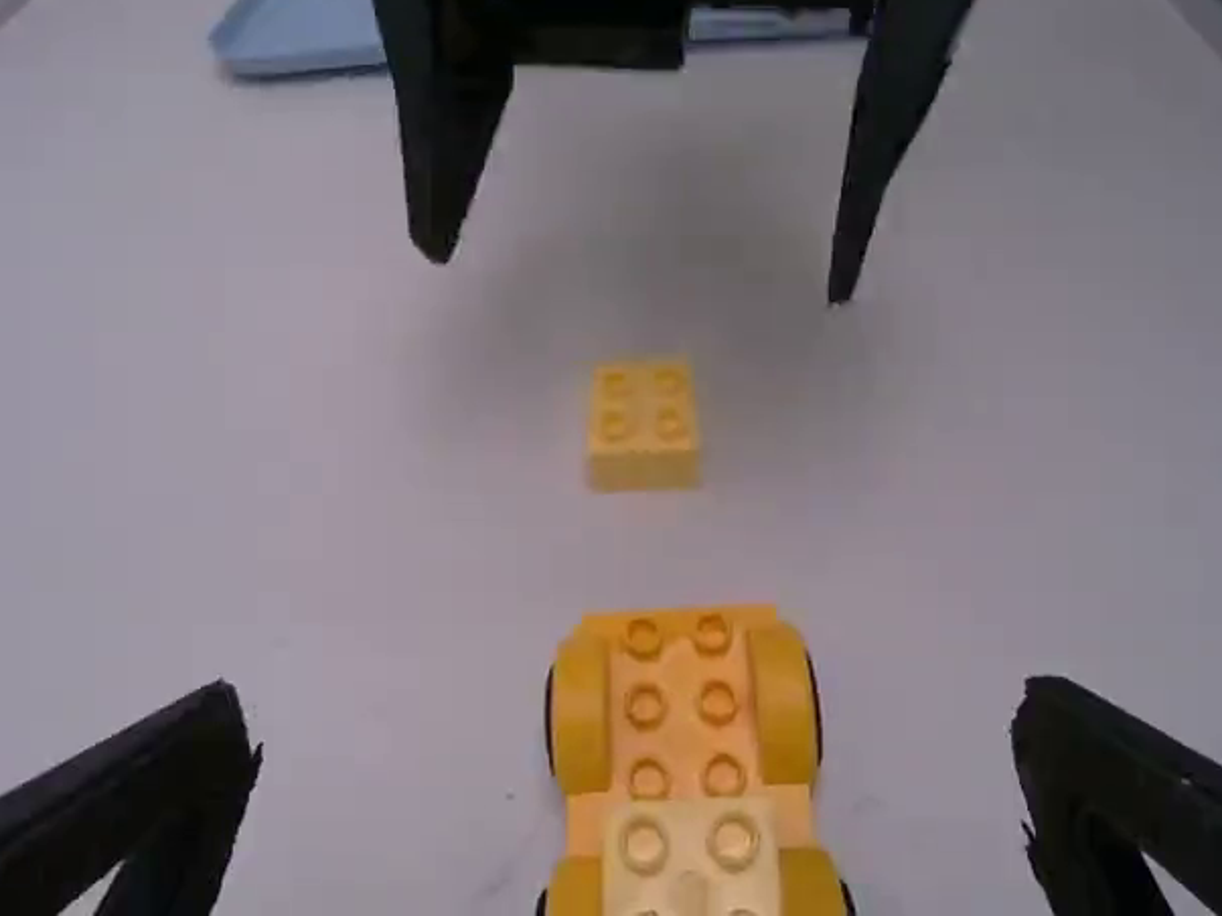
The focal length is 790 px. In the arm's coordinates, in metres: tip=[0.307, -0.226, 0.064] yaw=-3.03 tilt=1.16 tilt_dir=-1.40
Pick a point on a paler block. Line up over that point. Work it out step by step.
Paler block: at (690, 862)
Going straight down, the gripper lands at: (687, 850)
Gap right in the picture ≈ 0.000 m
Gap up in the picture ≈ -0.002 m
Picture right, in the arm's axes = (cos(yaw), sin(yaw)) = (cos(-3.03), sin(-3.03)) = (-0.994, -0.111)
Picture up, in the arm's axes = (-sin(yaw), cos(yaw)) = (0.111, -0.994)
Move = gap right × picture right + gap up × picture up = 0.000 × (-0.994, -0.111) + (-0.002) × (0.111, -0.994) = (0.000, 0.002) m
Goal = tip + move = (0.307, -0.226) + (0.000, 0.002) = (0.307, -0.224) m
Length of the move = √(0.000² + 0.002²) = 0.002 m
Lined up already (within 0.02 m)? 0.002 < 0.02, so yes
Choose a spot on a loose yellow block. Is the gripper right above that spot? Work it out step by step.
Loose yellow block: at (645, 428)
Going straight down, the gripper lands at: (687, 850)
Gap right in the picture ≈ -0.007 m
Gap up in the picture ≈ 0.115 m
Picture right, in the arm's axes = (cos(yaw), sin(yaw)) = (cos(-3.03), sin(-3.03)) = (-0.994, -0.111)
Picture up, in the arm's axes = (-sin(yaw), cos(yaw)) = (0.111, -0.994)
Move = gap right × picture right + gap up × picture up = -0.007 × (-0.994, -0.111) + 0.115 × (0.111, -0.994) = (0.020, -0.114) m
Goal = tip + move = (0.307, -0.226) + (0.020, -0.114) = (0.327, -0.340) m
Length of the move = √(0.020² + (-0.114)²) = 0.116 m
Lined up (within 0.02 m)? 0.116 ≥ 0.02, so no
